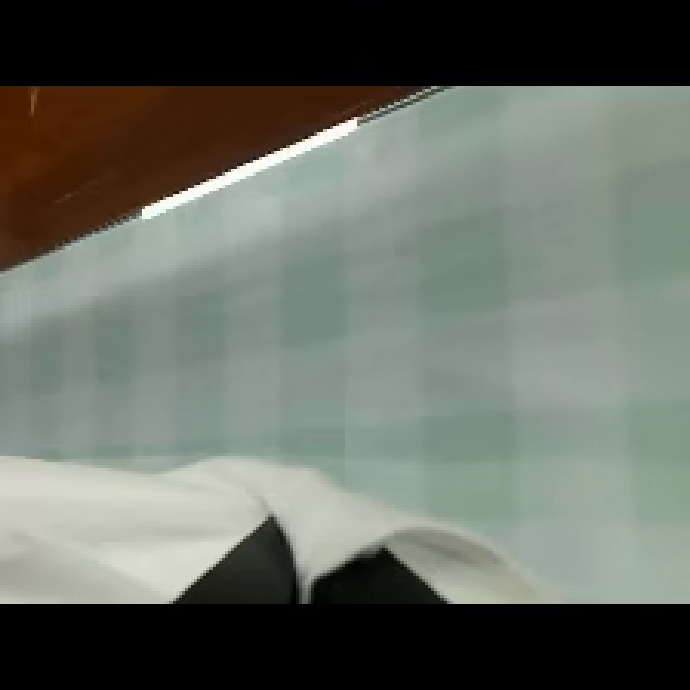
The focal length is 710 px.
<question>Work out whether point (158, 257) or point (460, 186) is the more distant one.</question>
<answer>Point (158, 257)</answer>
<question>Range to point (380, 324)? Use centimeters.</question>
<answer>30.7 centimeters</answer>
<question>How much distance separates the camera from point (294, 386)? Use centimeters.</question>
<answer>33.4 centimeters</answer>
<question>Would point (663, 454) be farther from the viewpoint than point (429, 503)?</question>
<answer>No</answer>
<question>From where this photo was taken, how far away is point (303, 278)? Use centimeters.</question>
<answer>33.8 centimeters</answer>
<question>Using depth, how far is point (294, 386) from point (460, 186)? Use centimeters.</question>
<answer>11.6 centimeters</answer>
